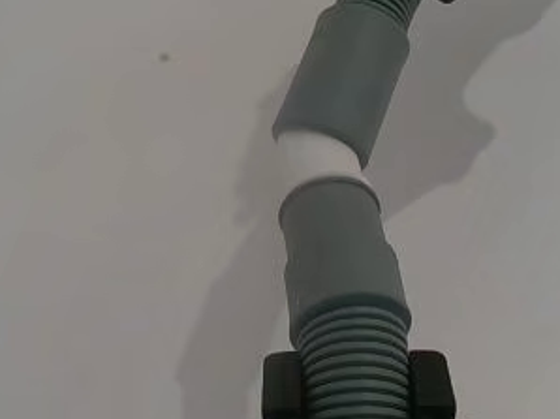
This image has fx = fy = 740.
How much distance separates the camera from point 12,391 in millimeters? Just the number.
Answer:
291
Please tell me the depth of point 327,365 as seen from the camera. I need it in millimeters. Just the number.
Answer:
157
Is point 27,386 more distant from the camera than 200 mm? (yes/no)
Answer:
yes
